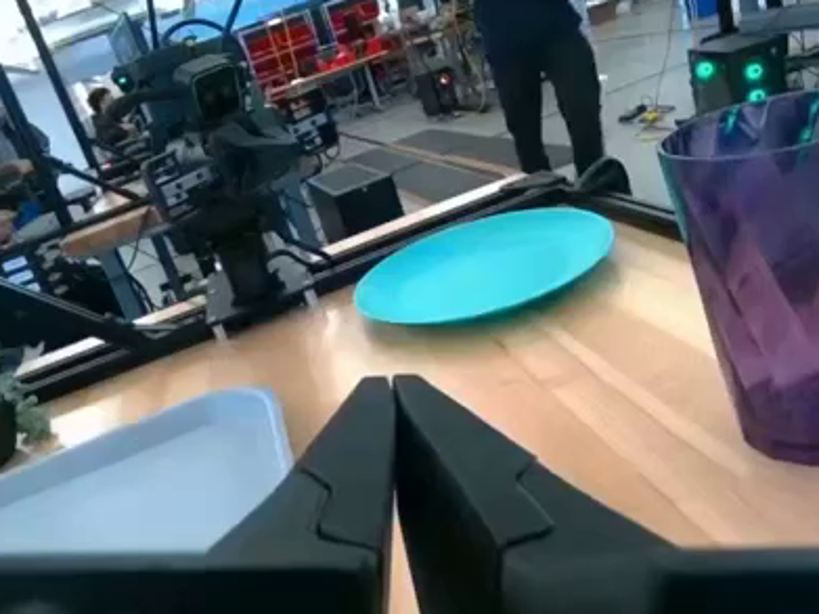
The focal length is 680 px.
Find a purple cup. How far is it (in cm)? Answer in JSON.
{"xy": [784, 164], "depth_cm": 25.5}
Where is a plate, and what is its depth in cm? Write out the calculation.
Position in the image: (503, 258)
Endpoints: (357, 301), (612, 232)
Apparent size = √((612 - 357)² + (301 - 232)²) = 264 px
True size ≈ 24.8 cm
Depth = focal length × true size / apparent size = 680 × 24.8 / 264 = 63.9 cm
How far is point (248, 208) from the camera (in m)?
0.749
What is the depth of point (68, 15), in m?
4.594
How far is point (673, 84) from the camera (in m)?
4.952
